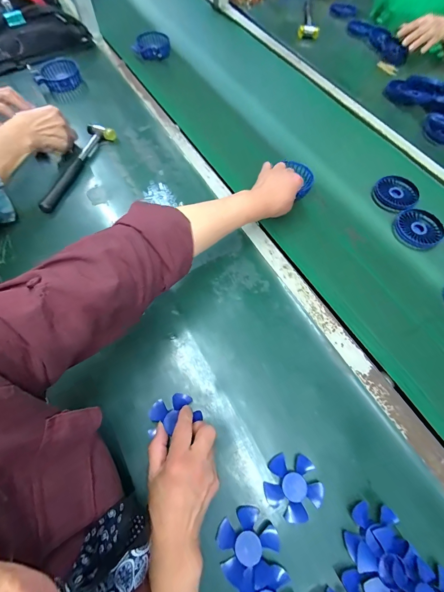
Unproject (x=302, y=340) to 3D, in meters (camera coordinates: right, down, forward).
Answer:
(0.125, 0.069, 0.431)

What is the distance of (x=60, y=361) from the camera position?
0.823 ft

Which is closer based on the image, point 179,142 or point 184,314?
point 184,314

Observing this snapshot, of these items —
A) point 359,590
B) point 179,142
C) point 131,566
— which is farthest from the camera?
point 179,142

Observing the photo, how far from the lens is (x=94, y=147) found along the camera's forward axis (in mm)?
609

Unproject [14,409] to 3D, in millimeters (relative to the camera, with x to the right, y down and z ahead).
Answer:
(-147, 80, 197)

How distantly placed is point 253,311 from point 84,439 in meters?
0.289

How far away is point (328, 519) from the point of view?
13.65 inches

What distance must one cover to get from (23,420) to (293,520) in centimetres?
32.8

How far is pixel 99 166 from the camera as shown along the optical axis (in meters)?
0.603

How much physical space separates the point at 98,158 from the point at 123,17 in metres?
0.841

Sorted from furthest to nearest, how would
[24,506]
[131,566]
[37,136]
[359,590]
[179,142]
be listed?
[179,142], [37,136], [359,590], [131,566], [24,506]

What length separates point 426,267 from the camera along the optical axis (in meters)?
0.512

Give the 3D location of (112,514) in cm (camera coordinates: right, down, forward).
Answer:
(-10.4, 20.9, 26.5)

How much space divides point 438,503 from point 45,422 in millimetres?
444

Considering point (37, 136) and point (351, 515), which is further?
point (37, 136)

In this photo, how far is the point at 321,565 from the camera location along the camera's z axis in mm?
331

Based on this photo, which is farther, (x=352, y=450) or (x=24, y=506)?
(x=352, y=450)

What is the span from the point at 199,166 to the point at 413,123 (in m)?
0.548

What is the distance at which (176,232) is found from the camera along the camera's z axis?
0.339 meters

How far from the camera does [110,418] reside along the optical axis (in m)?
0.383

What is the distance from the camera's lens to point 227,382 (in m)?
0.411

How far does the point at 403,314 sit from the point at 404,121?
523 mm
